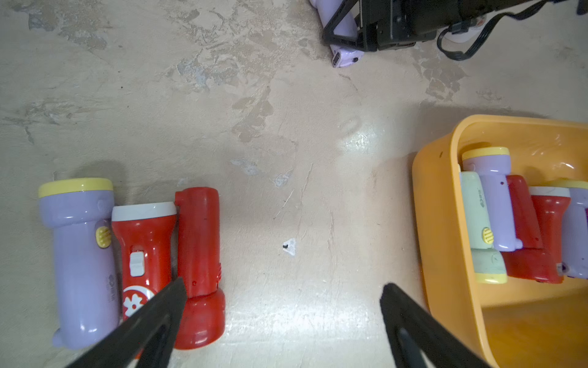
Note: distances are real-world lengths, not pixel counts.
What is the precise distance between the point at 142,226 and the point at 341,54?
0.908 feet

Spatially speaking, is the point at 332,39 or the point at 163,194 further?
the point at 332,39

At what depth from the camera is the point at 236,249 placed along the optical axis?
0.218 m

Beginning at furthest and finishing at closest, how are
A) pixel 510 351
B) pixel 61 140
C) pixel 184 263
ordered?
pixel 510 351 > pixel 61 140 > pixel 184 263

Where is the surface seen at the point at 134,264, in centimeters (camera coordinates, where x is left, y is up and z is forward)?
(12.0, -6.4, 16.3)

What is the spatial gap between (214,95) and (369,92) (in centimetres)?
20.6

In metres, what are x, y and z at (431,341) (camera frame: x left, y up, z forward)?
(-0.046, -0.048, 0.064)

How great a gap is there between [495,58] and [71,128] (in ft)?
2.011

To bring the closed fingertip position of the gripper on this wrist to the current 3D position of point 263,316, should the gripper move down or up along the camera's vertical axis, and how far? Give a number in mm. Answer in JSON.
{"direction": "down", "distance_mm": 82}

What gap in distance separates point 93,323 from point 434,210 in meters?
0.326

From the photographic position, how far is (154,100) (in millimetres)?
226

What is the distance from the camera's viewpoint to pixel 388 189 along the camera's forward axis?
267mm

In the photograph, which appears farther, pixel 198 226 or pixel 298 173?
pixel 298 173

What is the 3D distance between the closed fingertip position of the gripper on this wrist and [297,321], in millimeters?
153

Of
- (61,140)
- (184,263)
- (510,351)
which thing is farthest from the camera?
(510,351)

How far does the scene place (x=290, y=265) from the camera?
0.226 metres

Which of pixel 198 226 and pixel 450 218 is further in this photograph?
pixel 450 218

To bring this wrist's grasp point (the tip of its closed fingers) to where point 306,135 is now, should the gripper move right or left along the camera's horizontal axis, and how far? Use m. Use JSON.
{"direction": "right", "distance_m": 0.025}

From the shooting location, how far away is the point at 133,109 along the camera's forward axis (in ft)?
0.721

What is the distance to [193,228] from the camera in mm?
180

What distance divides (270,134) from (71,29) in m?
0.237

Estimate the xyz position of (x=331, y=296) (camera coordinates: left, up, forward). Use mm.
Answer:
(-51, -123, 229)

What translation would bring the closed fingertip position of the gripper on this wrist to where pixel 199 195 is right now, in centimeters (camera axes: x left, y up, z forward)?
(7.9, 3.6, 9.3)

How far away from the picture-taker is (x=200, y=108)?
235 mm

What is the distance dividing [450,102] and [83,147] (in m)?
0.474

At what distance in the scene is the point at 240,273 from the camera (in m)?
0.214

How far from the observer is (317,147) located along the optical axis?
0.257 metres
